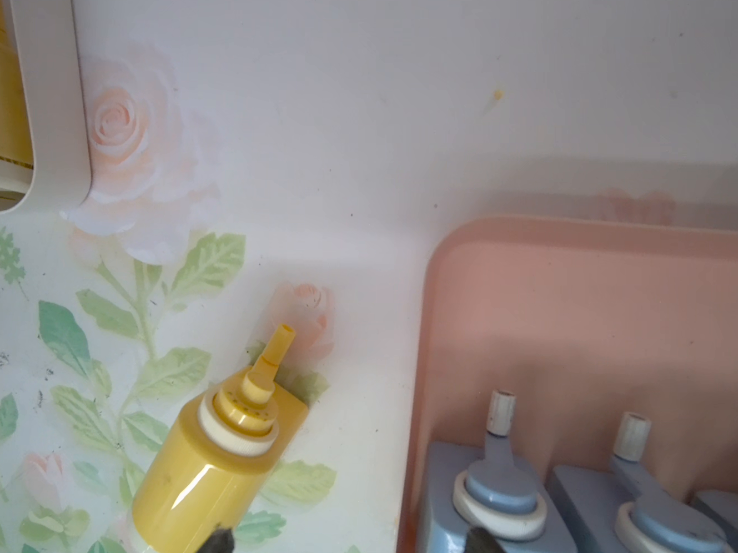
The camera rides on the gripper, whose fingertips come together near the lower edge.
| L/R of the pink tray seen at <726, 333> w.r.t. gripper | Right |
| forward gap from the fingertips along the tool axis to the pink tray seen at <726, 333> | 0.099 m |
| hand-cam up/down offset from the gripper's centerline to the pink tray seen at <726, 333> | Up: 0.007 m |
